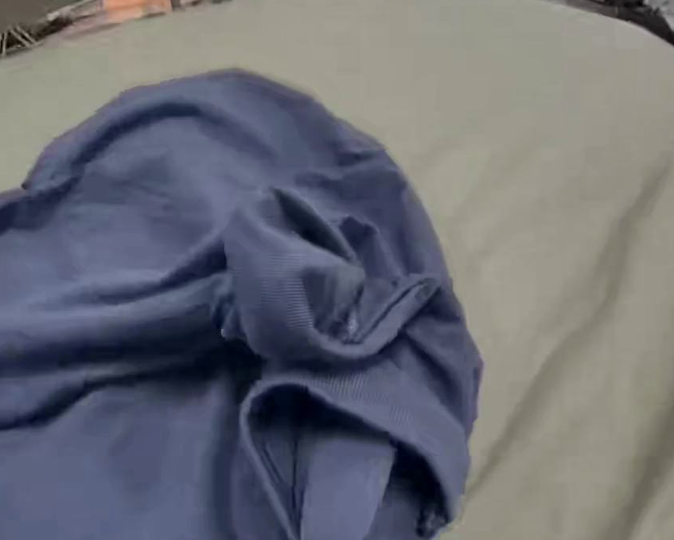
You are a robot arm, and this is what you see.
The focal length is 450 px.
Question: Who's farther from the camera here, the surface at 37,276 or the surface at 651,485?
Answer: surface at 37,276

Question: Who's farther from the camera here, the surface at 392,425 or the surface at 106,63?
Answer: surface at 106,63

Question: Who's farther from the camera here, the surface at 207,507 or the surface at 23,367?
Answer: surface at 23,367

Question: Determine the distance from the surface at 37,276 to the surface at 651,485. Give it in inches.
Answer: 10.8

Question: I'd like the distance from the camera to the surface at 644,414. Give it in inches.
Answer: 5.7

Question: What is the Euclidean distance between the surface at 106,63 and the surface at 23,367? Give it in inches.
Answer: 18.7

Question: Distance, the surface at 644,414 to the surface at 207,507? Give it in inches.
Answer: 6.4

